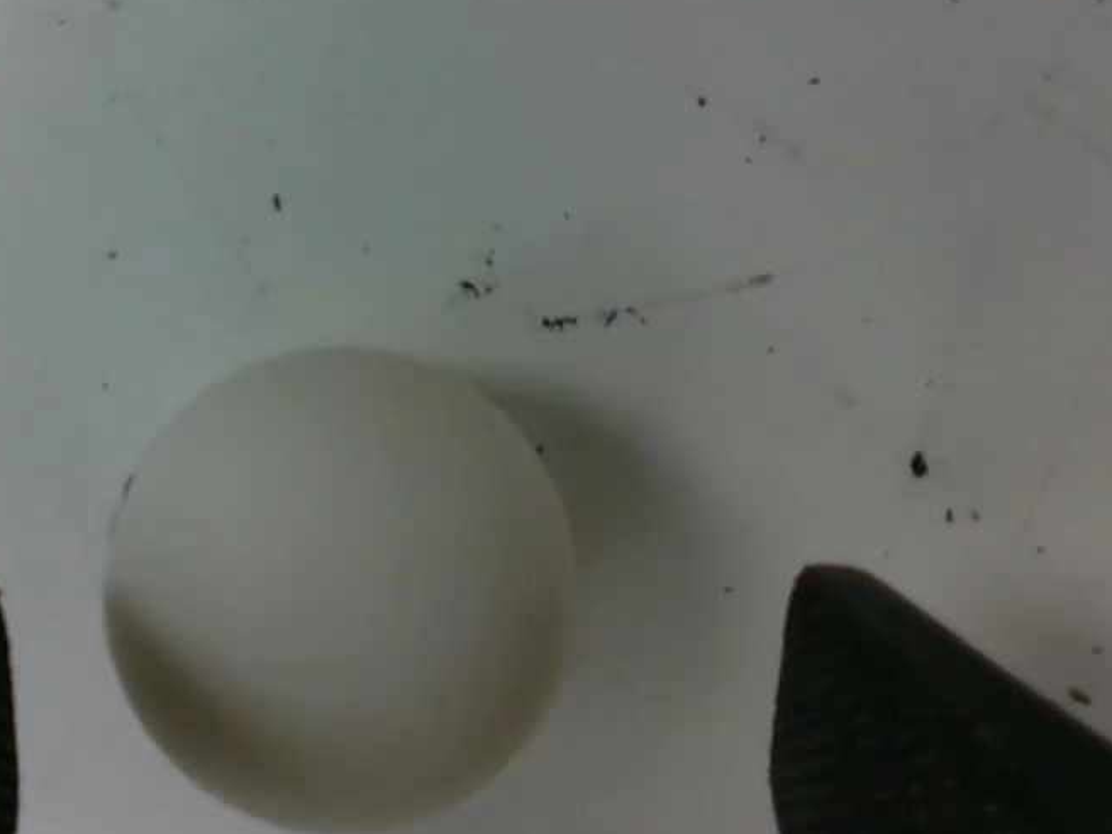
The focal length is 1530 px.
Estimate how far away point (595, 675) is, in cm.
15.1
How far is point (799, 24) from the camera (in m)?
0.144
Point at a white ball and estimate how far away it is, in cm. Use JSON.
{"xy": [339, 597], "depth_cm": 11.4}
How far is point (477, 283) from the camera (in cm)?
14.9
